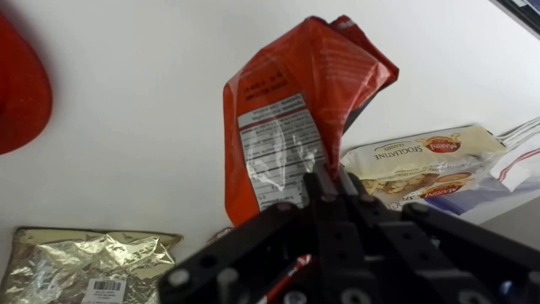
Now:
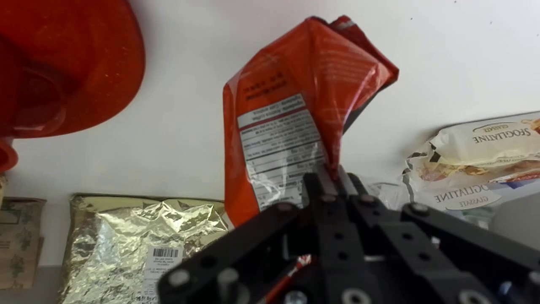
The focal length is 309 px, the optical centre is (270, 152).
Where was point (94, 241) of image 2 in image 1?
[32, 273]
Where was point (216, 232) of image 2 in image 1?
[162, 264]
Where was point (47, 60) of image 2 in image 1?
out of view
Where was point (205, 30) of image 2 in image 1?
[102, 63]
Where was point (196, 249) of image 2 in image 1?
[140, 282]
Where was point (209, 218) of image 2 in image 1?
[155, 250]
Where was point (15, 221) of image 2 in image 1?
out of view
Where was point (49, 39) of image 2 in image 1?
out of view
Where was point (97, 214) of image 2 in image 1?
[37, 246]
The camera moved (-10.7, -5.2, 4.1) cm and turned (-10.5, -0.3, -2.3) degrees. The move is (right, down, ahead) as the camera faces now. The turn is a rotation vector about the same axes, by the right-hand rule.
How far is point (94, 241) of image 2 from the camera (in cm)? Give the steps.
Same point in image 1: (32, 273)
Lens distortion: small
With the camera's turn undone = (32, 273) rotated by (10.5, 0.3, 2.3) degrees = (43, 202)
Disparity in x = 43 − 94 = -51 px
Pixels from centre = 43 − 270 = -227 px
Depth = (focal length × move right − pixels from centre × move ahead) / disparity = (309 × (-10.7) − (-227) × 4.1) / (-51) = (-3306.3 − (-930.7)) / (-51) = -2375.6 / (-51) = 46.6 cm
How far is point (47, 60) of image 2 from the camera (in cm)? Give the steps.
Same point in image 1: out of view, so can't triangulate
Depth by eye ≈ 24.0 cm
